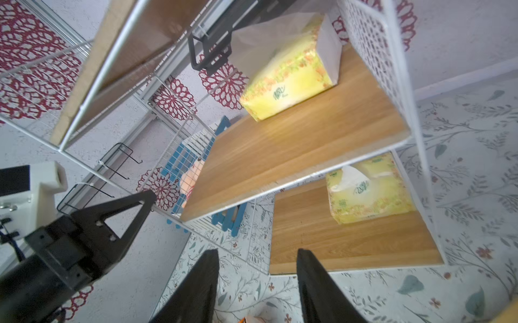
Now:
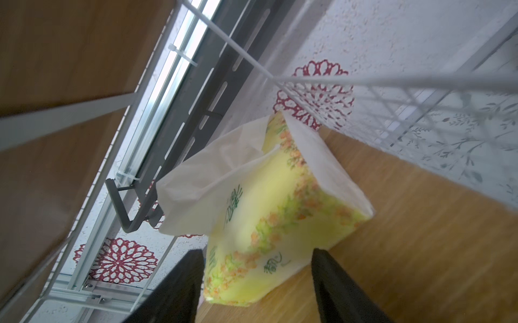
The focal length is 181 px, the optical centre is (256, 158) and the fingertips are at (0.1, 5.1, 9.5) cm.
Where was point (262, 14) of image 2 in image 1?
out of view
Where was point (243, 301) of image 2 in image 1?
[256, 114]
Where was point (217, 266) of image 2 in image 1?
[253, 84]
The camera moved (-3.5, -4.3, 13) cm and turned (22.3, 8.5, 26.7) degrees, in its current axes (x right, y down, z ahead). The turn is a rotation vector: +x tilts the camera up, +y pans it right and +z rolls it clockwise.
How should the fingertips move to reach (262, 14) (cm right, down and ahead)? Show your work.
In image 1: out of view, so can't triangulate
Depth by eye ≈ 20.3 cm
Right of the camera ≈ 0.6 cm
Down from the camera ≈ -15.0 cm
Offset = (right, down, depth) - fingertips = (0.6, -15.0, 20.3) - (0.1, 5.1, 9.5) = (0.5, -20.1, 10.8) cm
Between the fingers? no
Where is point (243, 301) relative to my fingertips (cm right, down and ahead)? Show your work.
In image 1: (256, 114)
Lens distortion: small, but non-square pixels can throw off triangulation
Depth by eye ≈ 13.6 cm
Right of the camera ≈ -1.0 cm
Down from the camera ≈ 10.1 cm
Offset = (right, down, depth) - fingertips = (-1.0, 10.1, 13.6) - (0.1, 5.1, 9.5) = (-1.1, 5.0, 4.1) cm
Between the fingers? no
